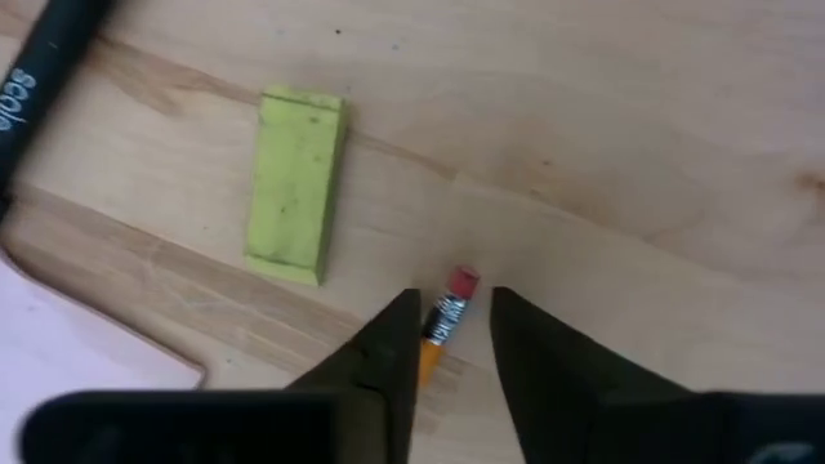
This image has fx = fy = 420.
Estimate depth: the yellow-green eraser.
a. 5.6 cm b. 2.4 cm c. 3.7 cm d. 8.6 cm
d.
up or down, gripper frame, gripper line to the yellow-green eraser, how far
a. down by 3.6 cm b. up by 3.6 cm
b.
